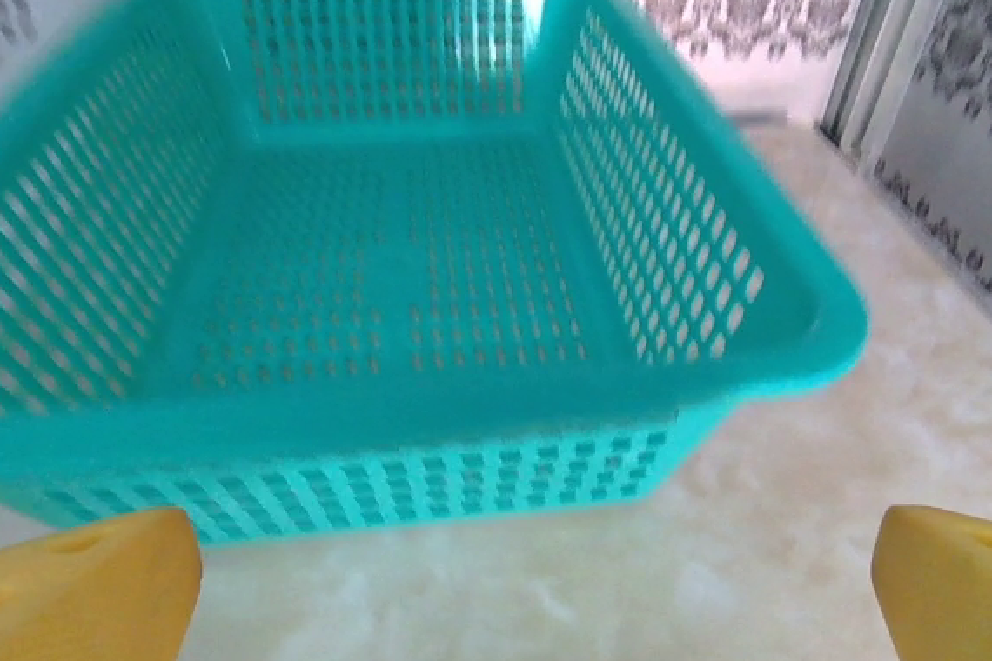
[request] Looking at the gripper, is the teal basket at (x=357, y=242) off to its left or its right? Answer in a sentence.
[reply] The lateral correction needed for the teal basket at (x=357, y=242) is to the left.
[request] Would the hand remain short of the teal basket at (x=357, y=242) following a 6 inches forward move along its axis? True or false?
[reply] true
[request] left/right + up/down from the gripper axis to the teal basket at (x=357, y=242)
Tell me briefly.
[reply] Go 3.6 inches to the left and 2.4 inches down.
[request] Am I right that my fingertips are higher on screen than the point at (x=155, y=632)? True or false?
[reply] True.
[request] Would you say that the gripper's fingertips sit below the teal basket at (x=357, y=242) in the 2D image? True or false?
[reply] True.
